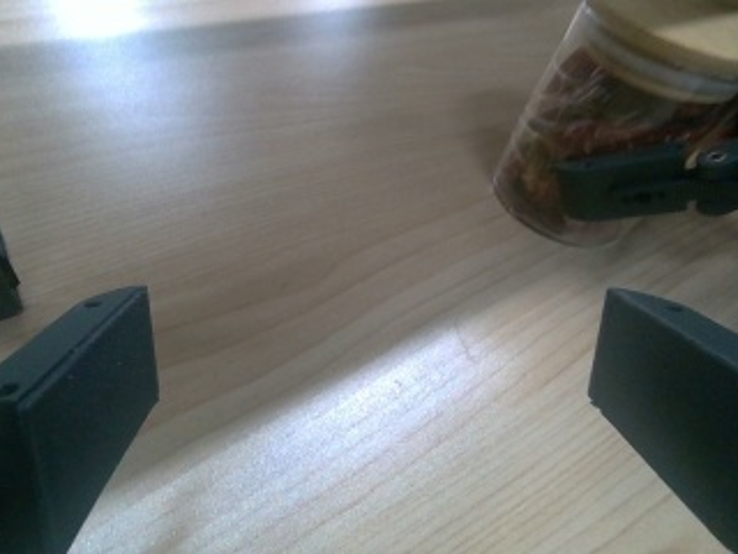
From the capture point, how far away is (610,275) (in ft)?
0.692

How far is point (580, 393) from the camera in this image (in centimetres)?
16.4

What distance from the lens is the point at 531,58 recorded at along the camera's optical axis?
1.124 ft

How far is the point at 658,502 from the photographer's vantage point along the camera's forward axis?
14.6cm

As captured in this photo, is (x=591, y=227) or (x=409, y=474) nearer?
(x=409, y=474)

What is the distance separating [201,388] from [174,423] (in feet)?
0.041

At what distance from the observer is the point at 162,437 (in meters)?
0.127

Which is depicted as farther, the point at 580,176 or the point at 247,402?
the point at 580,176

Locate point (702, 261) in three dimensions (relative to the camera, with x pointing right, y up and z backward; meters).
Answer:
(0.145, 0.007, -0.229)

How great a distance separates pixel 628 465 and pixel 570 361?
0.116ft

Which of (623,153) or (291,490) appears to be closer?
(291,490)

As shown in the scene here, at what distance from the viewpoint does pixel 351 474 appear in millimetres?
130

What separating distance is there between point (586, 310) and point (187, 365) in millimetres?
143

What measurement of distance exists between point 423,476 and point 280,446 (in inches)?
1.52

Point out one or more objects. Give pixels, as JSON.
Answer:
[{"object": "glass jar", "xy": [589, 139]}]

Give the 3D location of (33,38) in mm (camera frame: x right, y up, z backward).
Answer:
(-175, 125, -247)

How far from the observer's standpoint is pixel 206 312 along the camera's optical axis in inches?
6.27

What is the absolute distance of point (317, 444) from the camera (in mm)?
134
